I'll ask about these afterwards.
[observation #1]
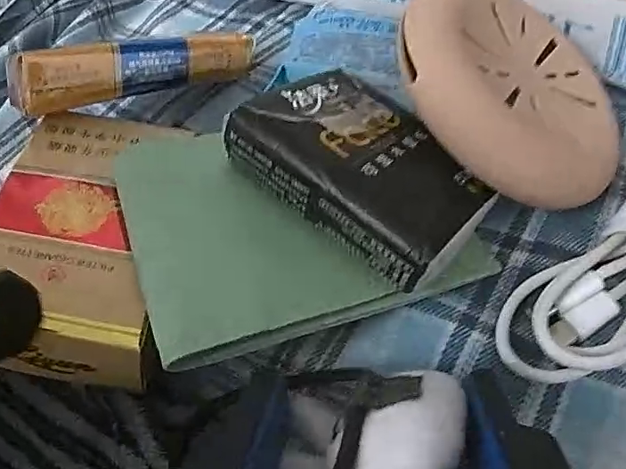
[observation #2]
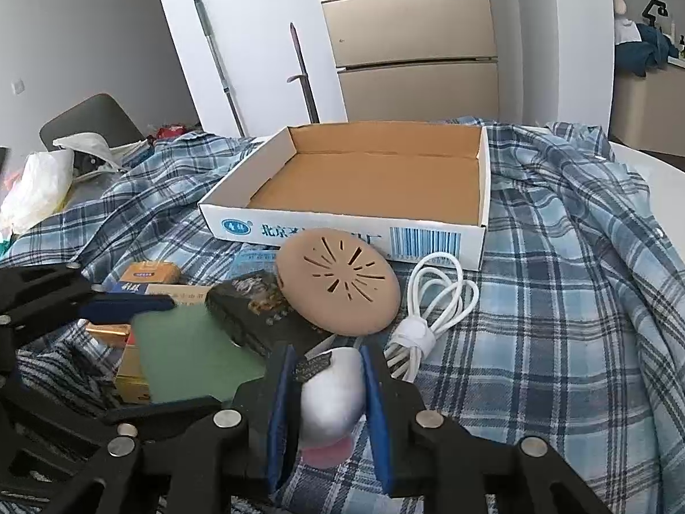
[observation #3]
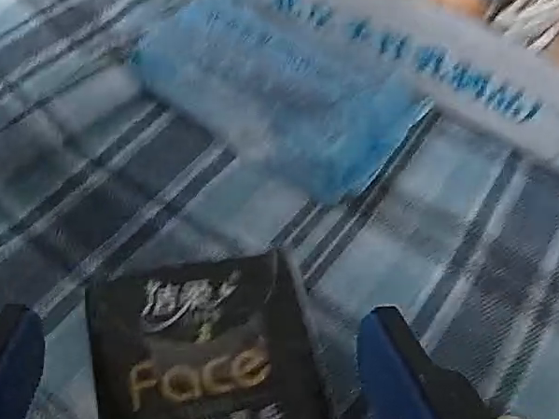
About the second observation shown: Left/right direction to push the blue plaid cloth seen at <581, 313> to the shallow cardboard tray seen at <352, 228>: left.
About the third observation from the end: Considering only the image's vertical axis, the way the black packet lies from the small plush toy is up.
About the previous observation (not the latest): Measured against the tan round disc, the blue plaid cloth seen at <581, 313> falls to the right in the image.
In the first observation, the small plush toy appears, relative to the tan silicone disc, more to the left.
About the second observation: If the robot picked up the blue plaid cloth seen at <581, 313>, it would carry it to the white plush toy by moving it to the left in the frame.
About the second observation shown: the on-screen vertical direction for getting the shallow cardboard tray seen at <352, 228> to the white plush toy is down
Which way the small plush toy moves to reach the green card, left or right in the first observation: left.
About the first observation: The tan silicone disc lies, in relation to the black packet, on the right side of it in the image.
